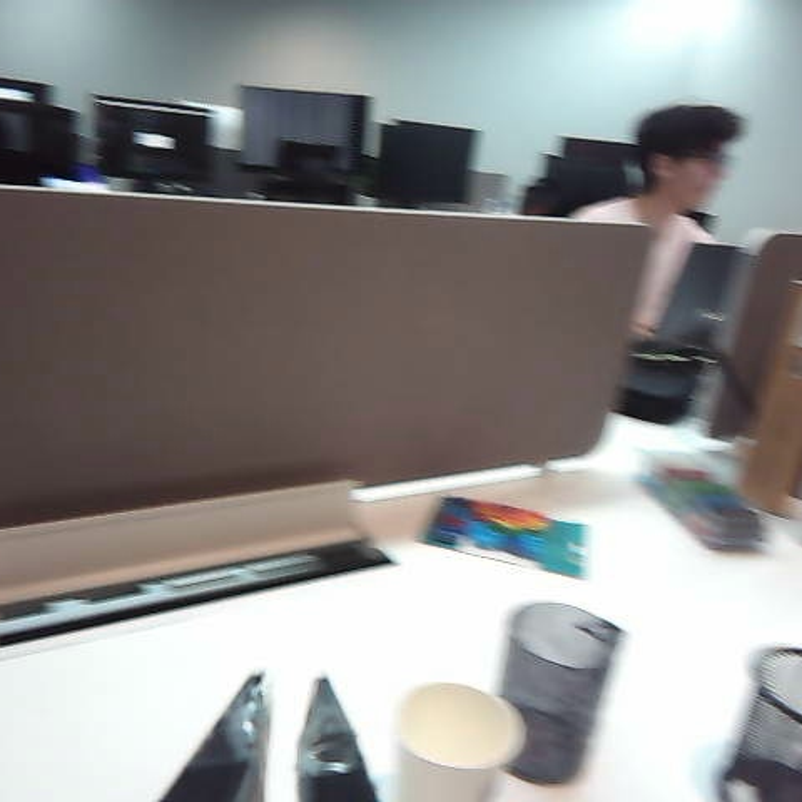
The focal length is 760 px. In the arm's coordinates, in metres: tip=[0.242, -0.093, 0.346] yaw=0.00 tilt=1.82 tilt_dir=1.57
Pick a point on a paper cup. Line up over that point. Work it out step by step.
Paper cup: at (456, 744)
Spot straight below the gripper: below the picture
Gap right in the picture ≈ 0.074 m
Gap up in the picture ≈ 0.330 m
Picture right, in the arm's axes = (cos(yaw), sin(yaw)) = (cos(0.00), sin(0.00)) = (1.000, 0.000)
Picture up, in the arm's axes = (-sin(yaw), cos(yaw)) = (0.000, 1.000)
Move = gap right · picture right + gap up · picture up = 0.074 · (1.000, 0.000) + 0.330 · (0.000, 1.000) = (0.074, 0.330) m
Goal = tip + move = (0.242, -0.093) + (0.074, 0.330) = (0.316, 0.237) m
Distance to move = √(0.074² + 0.330²) = 0.338 m
Lined up to begin with (within 0.02 m)? 0.338 ≥ 0.02, so no
